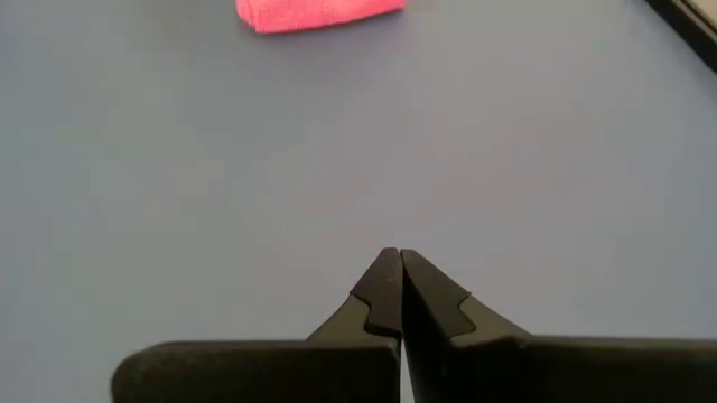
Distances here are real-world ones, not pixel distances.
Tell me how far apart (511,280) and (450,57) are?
0.259m

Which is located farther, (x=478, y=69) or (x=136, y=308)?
(x=478, y=69)

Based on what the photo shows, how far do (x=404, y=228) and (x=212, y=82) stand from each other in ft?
0.817

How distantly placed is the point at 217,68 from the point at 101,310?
0.256 metres

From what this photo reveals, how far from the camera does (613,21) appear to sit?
1.506 ft

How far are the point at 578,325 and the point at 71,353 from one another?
362mm

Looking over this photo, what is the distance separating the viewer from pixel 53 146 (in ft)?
1.072

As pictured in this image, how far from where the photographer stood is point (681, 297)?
287mm

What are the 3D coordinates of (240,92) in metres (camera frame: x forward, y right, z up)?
(0.370, -0.119, 0.113)

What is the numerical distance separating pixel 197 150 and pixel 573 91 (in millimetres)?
395

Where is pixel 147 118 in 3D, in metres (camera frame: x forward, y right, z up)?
(0.348, -0.202, 0.082)

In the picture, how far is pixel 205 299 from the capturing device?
0.877ft

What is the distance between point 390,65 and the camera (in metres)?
0.401

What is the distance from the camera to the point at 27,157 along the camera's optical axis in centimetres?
31.9

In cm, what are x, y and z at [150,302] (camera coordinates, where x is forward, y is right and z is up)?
(26.4, -15.0, -7.3)

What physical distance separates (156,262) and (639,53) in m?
0.564

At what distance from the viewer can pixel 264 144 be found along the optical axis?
33.9cm

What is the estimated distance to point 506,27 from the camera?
44.4cm

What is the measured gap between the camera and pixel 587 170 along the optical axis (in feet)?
1.131

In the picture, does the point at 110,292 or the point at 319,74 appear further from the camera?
the point at 319,74
